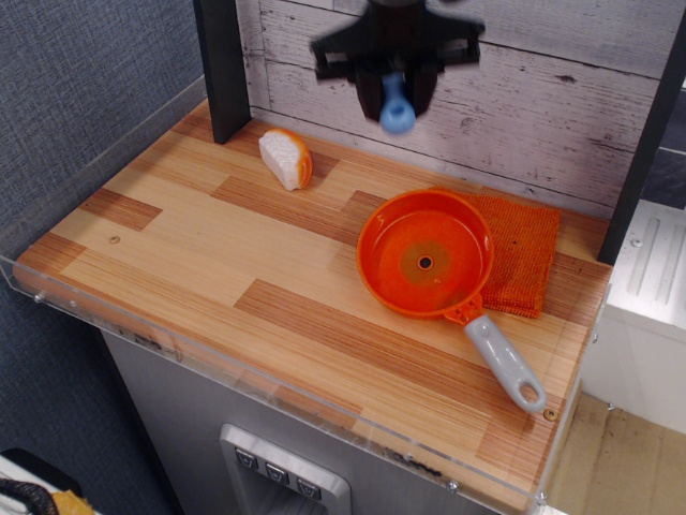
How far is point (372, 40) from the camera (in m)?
0.385
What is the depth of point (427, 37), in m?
0.388
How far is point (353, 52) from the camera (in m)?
0.387
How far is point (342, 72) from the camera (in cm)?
40.6
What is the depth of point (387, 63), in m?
0.404
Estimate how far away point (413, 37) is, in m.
0.375
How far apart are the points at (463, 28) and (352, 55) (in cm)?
6.8
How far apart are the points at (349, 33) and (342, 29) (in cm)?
0.6
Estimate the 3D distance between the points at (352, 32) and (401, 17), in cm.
4.2
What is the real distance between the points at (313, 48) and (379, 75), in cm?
4.7
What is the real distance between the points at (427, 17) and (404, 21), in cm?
3.7
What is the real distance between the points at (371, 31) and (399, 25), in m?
0.027
